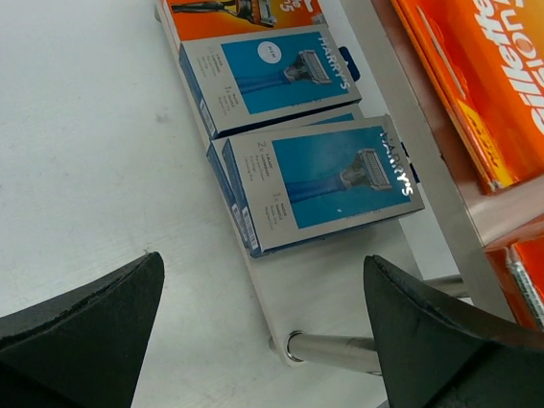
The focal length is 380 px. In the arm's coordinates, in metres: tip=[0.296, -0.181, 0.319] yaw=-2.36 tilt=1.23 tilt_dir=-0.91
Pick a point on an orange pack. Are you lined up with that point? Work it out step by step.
Orange pack: at (203, 11)
Spot straight below the gripper: (189, 312)
Error right in the picture ≈ -0.022 m, ignoring height (the point only appears right of the landing spot because of the viewpoint)
Error up in the picture ≈ 0.329 m
Picture right, in the arm's axes = (cos(yaw), sin(yaw)) = (cos(-2.36), sin(-2.36)) = (-0.710, -0.704)
Picture up, in the arm's axes = (-sin(yaw), cos(yaw)) = (0.704, -0.710)
Move = error right × picture right + error up × picture up = -0.022 × (-0.710, -0.704) + 0.329 × (0.704, -0.710) = (0.247, -0.218) m
Target = tip + move = (0.296, -0.181) + (0.247, -0.218) = (0.543, -0.399) m
Length of the move = √(0.247² + (-0.218)²) = 0.329 m
Lined up (within 0.02 m)? 0.329 ≥ 0.02, so no
